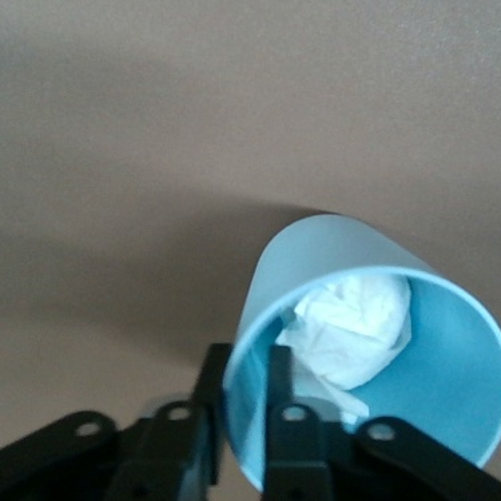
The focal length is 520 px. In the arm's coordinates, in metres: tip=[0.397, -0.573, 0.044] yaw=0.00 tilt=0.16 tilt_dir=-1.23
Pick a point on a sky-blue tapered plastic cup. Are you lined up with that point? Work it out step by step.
Sky-blue tapered plastic cup: at (445, 361)
Going straight down, the gripper lands at: (249, 395)
Offset right in the image ≈ 0.063 m
Offset up in the image ≈ 0.009 m
Image right, in the arm's axes = (cos(yaw), sin(yaw)) = (cos(0.00), sin(0.00)) = (1.000, 0.000)
Image up, in the arm's axes = (-sin(yaw), cos(yaw)) = (0.000, 1.000)
Move = offset right × image right + offset up × image up = 0.063 × (1.000, 0.000) + 0.009 × (0.000, 1.000) = (0.063, 0.009) m
Goal = tip + move = (0.397, -0.573) + (0.063, 0.009) = (0.460, -0.564) m
Distance to move = √(0.063² + 0.009²) = 0.064 m
Lined up (within 0.02 m)? 0.064 ≥ 0.02, so no
